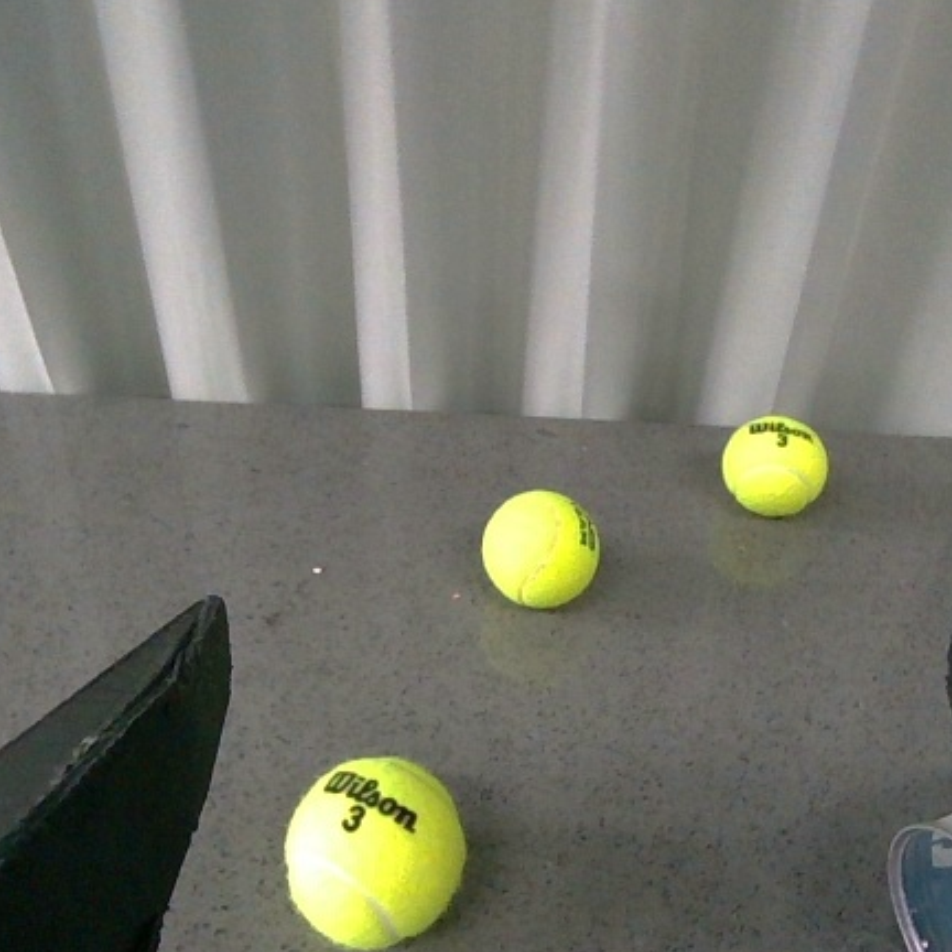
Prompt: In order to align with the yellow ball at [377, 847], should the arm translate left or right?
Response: Left for the yellow ball at [377, 847].

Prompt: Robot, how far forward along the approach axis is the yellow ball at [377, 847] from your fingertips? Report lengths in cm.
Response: About 12.4 centimetres, forward only.

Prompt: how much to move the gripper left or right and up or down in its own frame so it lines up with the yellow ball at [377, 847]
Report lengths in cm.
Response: Go 5.3 centimetres left and 21.1 centimetres down.

